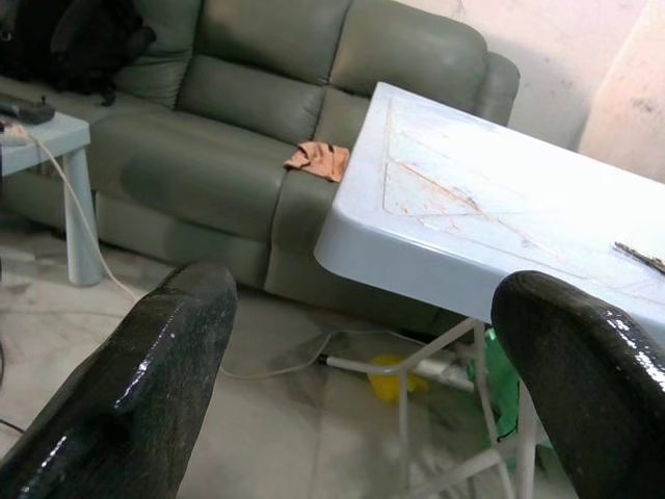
### Distance, the orange cloth at pixel column 320, row 158 to the spot at column 313, row 367? Roughly is fine.
58 centimetres.

### From this vantage point, how far off is the orange cloth at pixel column 320, row 158? Roughly is fine.
119 centimetres.

### What's the distance to the spot at column 626, row 374 from the camera position? Roughly is fine.
6 centimetres.

### Depth to the spot at column 616, row 285, please. Roughly is fine.
32 centimetres.

### So how far away from us is the spot at column 313, row 367 in this picture? Roughly is fine.
112 centimetres.

### What's the depth to the spot at column 418, row 154? Roughly is fine.
49 centimetres.

### From where this photo was taken, how far away is the spot at column 397, row 473? Roughly is fine.
92 centimetres.

### Could you tell me how far apart the spot at column 397, row 473 and the spot at column 452, row 157 really are? Roughly is fine.
73 centimetres.

